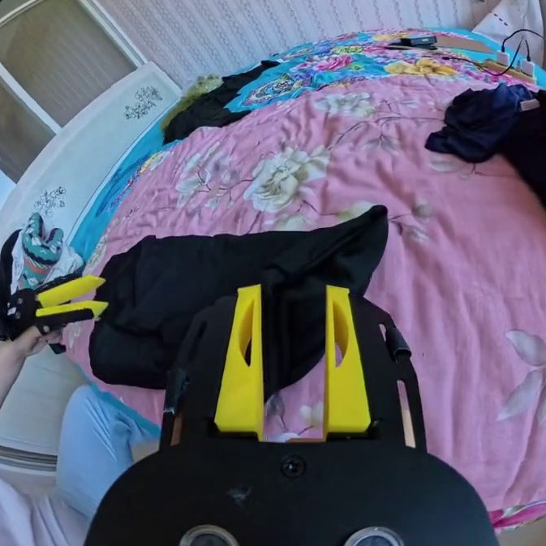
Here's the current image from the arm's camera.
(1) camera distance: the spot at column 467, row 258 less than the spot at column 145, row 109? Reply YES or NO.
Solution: YES
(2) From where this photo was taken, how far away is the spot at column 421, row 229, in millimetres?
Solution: 266
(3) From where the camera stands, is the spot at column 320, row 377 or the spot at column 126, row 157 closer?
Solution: spot at column 320, row 377
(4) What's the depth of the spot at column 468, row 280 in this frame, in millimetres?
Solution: 208
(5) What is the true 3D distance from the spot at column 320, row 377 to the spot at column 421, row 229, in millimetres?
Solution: 234
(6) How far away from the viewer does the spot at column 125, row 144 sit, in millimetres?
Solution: 1483
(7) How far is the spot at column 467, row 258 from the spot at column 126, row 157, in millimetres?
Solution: 2120
